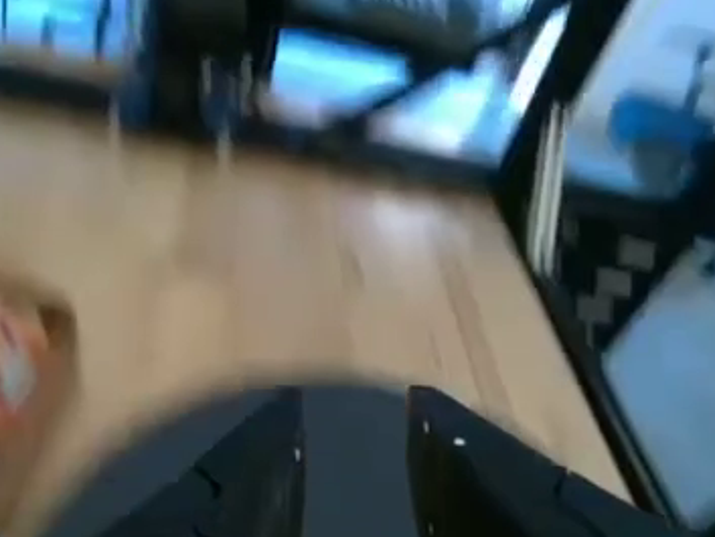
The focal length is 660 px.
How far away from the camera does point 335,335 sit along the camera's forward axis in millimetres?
507

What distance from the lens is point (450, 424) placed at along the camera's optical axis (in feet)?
0.292

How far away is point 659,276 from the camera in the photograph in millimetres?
831

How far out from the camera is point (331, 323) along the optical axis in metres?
0.517

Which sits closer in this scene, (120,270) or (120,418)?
(120,418)

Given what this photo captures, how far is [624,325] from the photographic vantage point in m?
0.871

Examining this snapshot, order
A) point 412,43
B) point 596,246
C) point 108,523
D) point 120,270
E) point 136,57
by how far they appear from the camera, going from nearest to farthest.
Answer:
point 108,523 → point 120,270 → point 136,57 → point 596,246 → point 412,43

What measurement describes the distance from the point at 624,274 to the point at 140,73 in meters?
0.597

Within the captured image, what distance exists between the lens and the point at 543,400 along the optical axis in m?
0.526

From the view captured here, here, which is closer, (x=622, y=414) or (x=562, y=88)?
(x=622, y=414)

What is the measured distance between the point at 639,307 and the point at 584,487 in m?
0.846

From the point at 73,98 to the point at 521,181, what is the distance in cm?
47.5

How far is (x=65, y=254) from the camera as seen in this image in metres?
0.481

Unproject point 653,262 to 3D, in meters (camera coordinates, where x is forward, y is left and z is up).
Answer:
(0.819, -0.346, 0.006)

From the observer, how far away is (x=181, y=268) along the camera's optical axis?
0.511 metres

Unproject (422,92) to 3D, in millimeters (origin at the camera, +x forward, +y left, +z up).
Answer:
(695, -64, 180)

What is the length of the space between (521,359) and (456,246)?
0.516ft

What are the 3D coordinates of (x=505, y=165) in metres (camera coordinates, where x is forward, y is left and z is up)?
(0.733, -0.156, 0.110)

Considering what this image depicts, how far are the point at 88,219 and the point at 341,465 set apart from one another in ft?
0.963

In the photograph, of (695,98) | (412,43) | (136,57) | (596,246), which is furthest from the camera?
(695,98)

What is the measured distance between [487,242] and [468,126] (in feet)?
0.416

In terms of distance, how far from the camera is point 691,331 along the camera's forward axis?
93.13 inches

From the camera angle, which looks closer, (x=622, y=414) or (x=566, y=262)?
(x=622, y=414)
